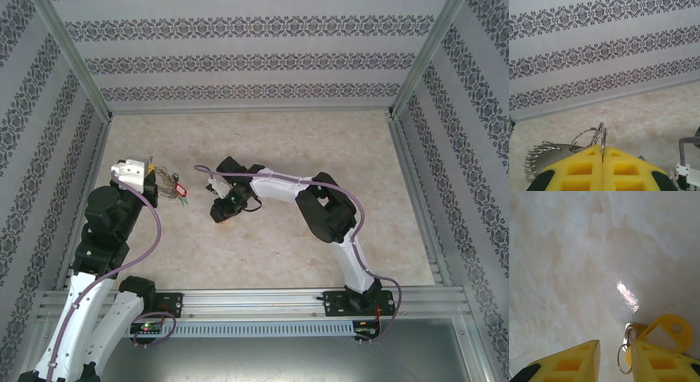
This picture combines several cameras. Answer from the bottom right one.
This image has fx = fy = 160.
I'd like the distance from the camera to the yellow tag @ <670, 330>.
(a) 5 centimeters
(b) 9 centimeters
(b) 9 centimeters
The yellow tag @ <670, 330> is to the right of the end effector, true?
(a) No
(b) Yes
(b) Yes
